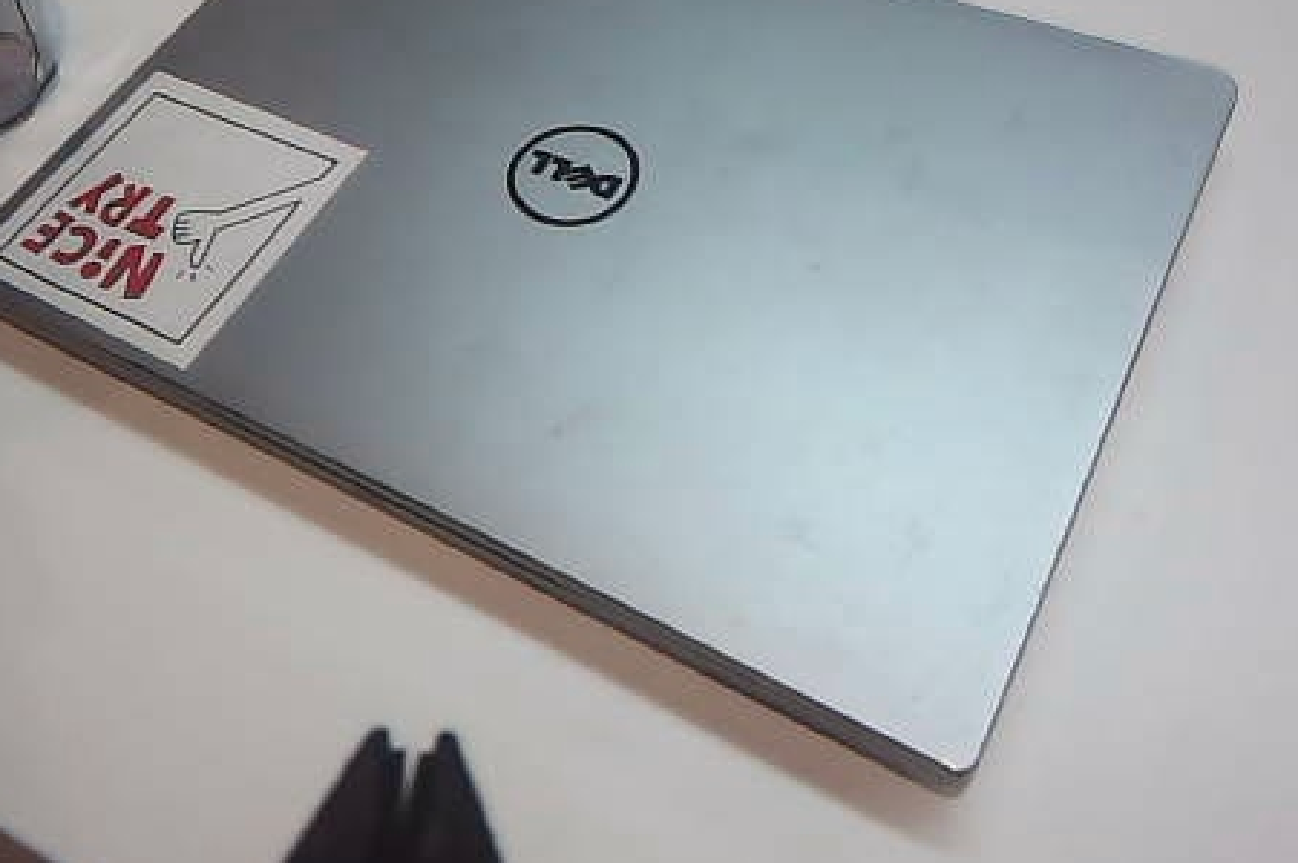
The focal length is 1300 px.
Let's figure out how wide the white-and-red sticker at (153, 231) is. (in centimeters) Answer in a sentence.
To grasp the white-and-red sticker at (153, 231), the gripper must open about 8.9 centimeters.
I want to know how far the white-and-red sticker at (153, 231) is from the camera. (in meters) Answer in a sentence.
In this image, the depth of the white-and-red sticker at (153, 231) is roughly 0.403 meters.
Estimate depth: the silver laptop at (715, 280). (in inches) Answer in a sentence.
The z-distance from the camera to the silver laptop at (715, 280) is 14.4 inches.
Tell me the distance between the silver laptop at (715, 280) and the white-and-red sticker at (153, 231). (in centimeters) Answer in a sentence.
The distance from the silver laptop at (715, 280) to the white-and-red sticker at (153, 231) is 17.3 centimeters.
